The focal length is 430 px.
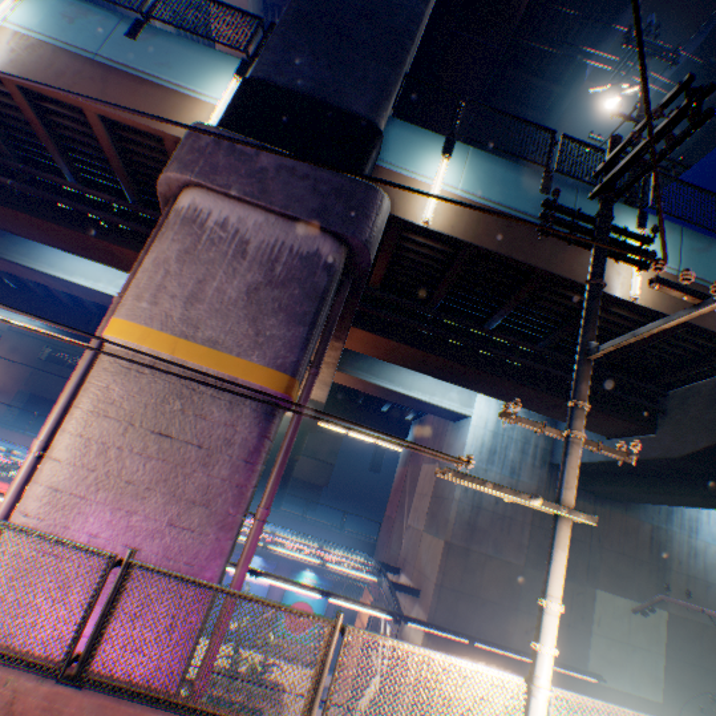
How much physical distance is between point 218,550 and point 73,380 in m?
3.68

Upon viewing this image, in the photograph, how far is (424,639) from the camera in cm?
1511

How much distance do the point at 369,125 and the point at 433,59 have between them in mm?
15349

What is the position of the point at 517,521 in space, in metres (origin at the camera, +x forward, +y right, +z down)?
(16.54, 6.22, 6.33)

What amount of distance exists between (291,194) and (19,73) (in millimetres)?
6487

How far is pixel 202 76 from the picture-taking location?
944 centimetres

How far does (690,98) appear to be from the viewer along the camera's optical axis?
5250 millimetres

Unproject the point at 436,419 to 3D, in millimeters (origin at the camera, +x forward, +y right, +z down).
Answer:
(22686, 4216, 3228)

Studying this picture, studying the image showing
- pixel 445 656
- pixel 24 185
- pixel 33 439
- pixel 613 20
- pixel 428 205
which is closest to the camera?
pixel 445 656

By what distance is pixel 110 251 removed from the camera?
12.4 metres

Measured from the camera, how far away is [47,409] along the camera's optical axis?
47.7 metres

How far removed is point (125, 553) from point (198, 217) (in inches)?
219

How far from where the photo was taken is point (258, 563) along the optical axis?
84.5 ft

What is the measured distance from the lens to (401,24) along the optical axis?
32.0 feet

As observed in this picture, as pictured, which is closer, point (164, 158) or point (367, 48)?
point (367, 48)

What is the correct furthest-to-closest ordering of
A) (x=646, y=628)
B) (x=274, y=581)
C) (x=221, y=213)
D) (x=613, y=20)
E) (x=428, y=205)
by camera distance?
(x=613, y=20) > (x=646, y=628) > (x=274, y=581) > (x=428, y=205) > (x=221, y=213)

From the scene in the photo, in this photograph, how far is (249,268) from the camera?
762 cm

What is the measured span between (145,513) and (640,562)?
1854 cm

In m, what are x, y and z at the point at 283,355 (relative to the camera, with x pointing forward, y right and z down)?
(7.32, -1.26, -0.06)

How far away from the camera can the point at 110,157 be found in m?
10.4

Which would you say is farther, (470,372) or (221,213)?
(470,372)

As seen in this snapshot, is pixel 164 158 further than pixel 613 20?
No

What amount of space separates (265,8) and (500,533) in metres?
27.2
